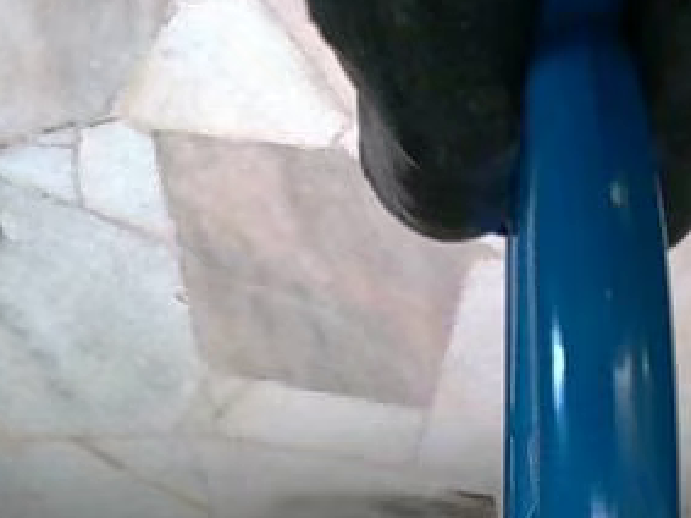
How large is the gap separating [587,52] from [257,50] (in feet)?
2.580

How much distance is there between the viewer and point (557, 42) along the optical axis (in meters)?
0.064

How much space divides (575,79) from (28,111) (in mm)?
884

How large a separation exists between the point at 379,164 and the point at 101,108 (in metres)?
0.828

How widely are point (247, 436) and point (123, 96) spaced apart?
0.357m

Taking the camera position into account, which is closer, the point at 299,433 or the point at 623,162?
the point at 623,162

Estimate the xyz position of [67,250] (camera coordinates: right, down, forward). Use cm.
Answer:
(-25.0, -0.8, 95.0)

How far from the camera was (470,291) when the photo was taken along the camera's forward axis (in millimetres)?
895

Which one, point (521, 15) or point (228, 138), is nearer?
point (521, 15)

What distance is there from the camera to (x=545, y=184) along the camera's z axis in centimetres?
6.0

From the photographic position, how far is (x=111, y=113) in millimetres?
879

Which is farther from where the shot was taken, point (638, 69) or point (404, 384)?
point (404, 384)

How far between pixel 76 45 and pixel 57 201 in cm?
14.8

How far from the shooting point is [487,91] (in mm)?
68

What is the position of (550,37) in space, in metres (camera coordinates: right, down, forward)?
(0.014, -0.015, 0.065)

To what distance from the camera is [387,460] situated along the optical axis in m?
0.997

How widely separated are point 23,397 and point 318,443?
297 mm

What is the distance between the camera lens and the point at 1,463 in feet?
3.534

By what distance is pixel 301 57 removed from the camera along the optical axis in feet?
2.703

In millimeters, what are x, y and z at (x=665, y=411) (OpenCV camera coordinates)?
(20, 9, 58)

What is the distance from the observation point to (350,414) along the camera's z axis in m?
0.978
